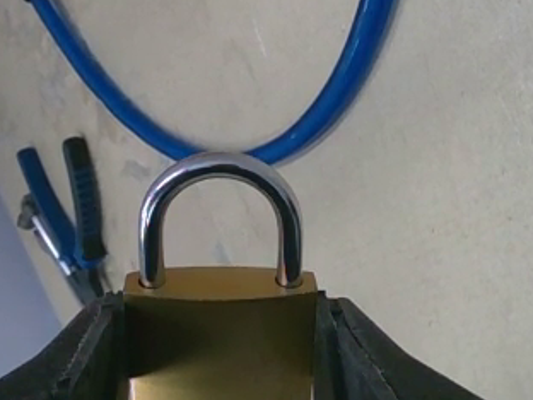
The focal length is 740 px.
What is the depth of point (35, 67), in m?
0.59
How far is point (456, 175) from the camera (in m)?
0.31
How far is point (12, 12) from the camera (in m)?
0.59
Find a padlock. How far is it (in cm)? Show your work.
Position in the image: (219, 318)
Endpoints: (123, 288), (316, 288)
Size in the image = 316 - 123 = 193 px
Actual size ≈ 3.7 cm
Distance from the camera = focal length * actual size / size in the image = 740 * 3.7 / 193 = 14.2 cm
